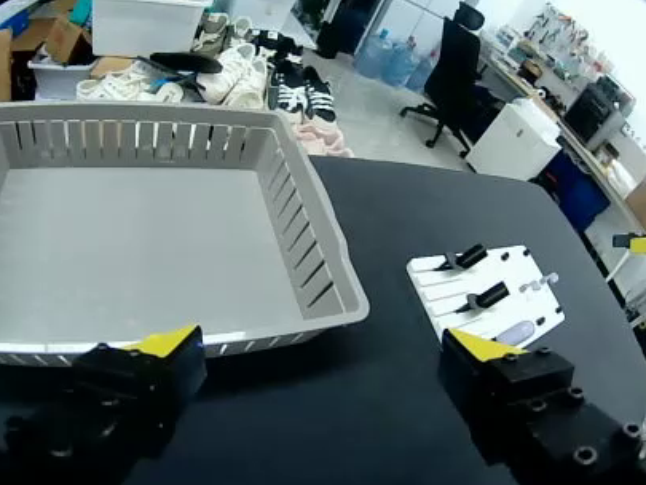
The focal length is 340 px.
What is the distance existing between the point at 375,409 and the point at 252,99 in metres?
0.763

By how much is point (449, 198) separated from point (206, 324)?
0.435m

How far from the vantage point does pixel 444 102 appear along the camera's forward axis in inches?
89.41

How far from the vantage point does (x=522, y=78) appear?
2.735 metres

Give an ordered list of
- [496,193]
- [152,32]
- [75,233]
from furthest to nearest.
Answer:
[152,32] → [496,193] → [75,233]

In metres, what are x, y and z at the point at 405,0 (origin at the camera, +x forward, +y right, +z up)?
(2.558, 0.806, 2.303)

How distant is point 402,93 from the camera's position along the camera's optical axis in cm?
293.5

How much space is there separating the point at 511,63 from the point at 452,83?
1443 millimetres

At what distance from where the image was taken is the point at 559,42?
7.853 feet

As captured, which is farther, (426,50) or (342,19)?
(426,50)

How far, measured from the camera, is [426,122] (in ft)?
8.842

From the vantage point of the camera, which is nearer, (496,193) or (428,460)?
(428,460)

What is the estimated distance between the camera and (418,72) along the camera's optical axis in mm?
2909

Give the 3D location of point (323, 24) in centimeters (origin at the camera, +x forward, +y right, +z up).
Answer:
(264.0, -0.4, 199.7)

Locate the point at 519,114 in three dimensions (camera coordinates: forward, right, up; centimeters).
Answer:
(197.6, 140.4, 88.1)

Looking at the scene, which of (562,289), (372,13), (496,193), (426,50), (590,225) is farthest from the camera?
(426,50)

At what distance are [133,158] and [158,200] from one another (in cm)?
5.8

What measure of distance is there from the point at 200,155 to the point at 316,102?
0.655 metres

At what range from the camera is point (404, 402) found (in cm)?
28.8

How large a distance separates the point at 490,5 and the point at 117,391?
4116 millimetres

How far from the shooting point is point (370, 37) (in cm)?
262.4

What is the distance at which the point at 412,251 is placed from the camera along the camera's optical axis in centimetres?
41.9
